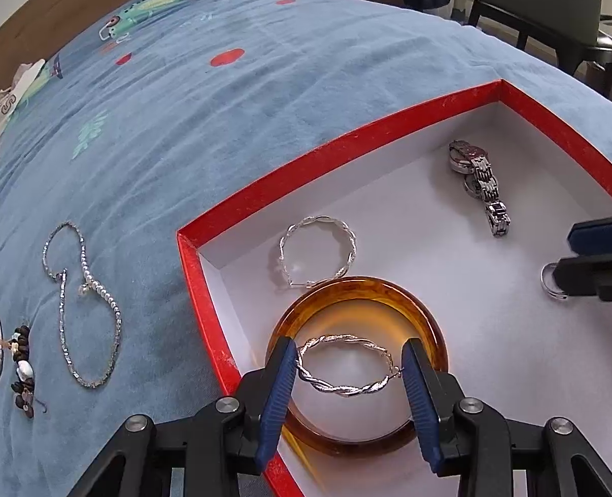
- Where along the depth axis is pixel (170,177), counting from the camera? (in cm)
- Roughly 21 cm.
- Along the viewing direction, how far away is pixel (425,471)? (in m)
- It's roughly 0.09 m from the lens.
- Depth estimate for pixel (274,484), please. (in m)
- 0.08 m.
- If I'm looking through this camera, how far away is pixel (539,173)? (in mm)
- 146 mm, roughly.
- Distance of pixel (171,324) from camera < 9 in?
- Yes
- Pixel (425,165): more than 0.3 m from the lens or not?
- No
